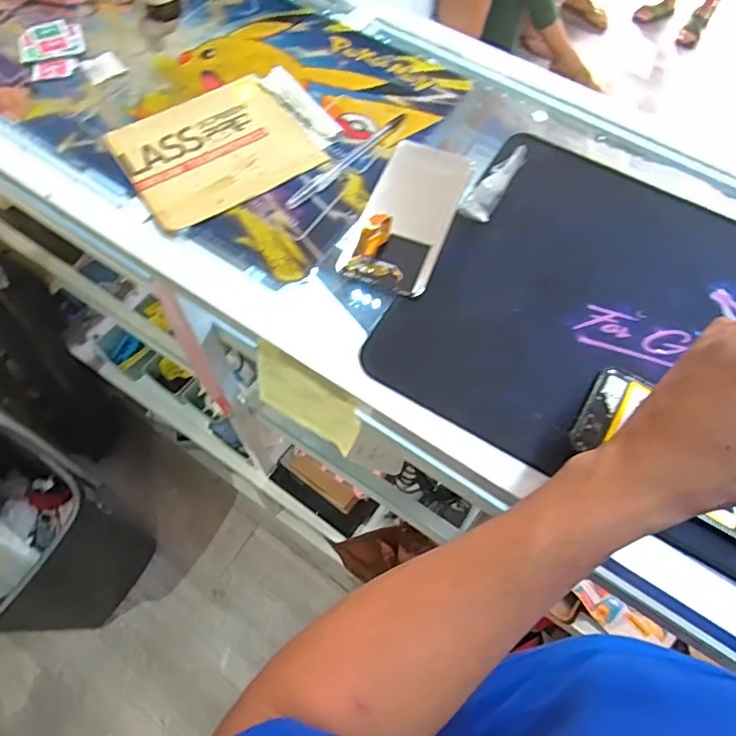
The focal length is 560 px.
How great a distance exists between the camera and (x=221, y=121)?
20.42 inches

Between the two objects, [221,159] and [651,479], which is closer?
[651,479]

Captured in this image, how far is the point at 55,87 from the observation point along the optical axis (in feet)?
1.781

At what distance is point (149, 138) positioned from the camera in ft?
1.662

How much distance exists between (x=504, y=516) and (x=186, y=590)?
120.3cm

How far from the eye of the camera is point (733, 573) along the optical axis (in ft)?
1.149

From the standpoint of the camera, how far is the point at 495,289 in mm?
446

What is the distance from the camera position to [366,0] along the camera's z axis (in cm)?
73.0

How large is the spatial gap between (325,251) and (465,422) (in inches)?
7.07

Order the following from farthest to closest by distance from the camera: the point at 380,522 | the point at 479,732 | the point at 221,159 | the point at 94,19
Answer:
the point at 380,522
the point at 94,19
the point at 221,159
the point at 479,732

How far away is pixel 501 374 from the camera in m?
0.423

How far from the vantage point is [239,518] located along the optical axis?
140.1 cm

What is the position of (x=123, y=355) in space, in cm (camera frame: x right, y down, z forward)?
(-53.9, -2.8, 123.6)

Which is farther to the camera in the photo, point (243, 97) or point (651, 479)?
point (243, 97)

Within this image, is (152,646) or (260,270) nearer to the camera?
(260,270)

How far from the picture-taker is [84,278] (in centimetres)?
99.2

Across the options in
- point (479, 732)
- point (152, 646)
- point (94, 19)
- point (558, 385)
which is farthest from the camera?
point (152, 646)

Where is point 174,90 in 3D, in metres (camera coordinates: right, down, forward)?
(-0.187, -0.268, 0.542)

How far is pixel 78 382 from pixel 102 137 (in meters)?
0.959

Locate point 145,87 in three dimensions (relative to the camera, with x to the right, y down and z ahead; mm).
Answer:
(-215, -271, 542)

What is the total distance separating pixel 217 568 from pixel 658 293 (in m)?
1.197

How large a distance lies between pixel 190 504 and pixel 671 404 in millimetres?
1281

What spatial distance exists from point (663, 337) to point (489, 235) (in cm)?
15.6
